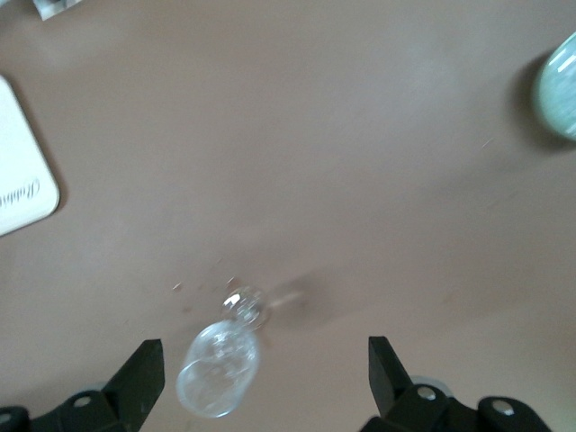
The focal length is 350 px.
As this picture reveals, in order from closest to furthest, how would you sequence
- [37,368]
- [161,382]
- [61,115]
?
[161,382], [61,115], [37,368]

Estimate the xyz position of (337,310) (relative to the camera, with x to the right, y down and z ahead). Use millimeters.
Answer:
(71, 140, 527)

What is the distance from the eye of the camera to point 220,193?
0.51 meters

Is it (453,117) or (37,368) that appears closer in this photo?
(453,117)

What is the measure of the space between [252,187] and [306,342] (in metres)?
0.25

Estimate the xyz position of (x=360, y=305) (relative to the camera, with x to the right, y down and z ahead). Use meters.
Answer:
(0.106, 0.133, 0.524)

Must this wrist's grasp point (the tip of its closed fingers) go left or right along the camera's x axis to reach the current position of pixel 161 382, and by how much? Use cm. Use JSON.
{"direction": "left", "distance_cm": 4.4}

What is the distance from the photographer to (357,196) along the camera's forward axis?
500 mm

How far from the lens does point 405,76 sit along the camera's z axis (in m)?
0.47

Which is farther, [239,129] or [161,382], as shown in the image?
[239,129]

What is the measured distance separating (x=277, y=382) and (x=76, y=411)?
1.639ft

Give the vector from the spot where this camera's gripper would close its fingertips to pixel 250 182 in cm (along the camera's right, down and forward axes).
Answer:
(-4.7, -11.1, 34.5)

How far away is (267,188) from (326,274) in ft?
0.51

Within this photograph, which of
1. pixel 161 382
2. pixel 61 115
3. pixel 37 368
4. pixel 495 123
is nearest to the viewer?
pixel 161 382

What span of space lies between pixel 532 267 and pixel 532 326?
0.09 metres

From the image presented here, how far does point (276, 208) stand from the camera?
51.1 centimetres

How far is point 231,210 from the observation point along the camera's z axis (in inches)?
20.34

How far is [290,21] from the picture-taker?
1.550ft

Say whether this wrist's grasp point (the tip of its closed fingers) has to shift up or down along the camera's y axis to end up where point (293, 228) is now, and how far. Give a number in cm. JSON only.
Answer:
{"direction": "up", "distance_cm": 4.4}

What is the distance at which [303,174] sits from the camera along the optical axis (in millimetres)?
501

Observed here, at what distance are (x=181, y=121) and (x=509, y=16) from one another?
46.4 cm

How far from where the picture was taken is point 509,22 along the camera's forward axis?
17.79 inches

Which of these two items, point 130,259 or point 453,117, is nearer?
point 453,117

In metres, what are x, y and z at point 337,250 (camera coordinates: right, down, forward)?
(0.070, 0.049, 0.514)

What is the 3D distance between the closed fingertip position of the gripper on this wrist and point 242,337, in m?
0.26

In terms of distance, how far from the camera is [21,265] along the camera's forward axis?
55.3cm

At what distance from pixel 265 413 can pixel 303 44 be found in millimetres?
565
